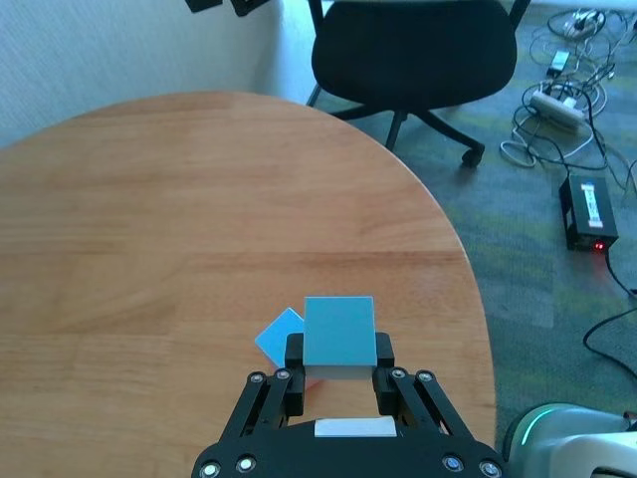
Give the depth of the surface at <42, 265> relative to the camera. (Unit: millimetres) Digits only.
357
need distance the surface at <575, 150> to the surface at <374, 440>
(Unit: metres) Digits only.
1.577
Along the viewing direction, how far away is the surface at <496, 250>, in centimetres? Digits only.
116.9
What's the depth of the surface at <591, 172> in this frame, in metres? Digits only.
1.289
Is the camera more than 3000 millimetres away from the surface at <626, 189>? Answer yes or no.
no
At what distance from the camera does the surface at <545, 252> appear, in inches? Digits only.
45.1
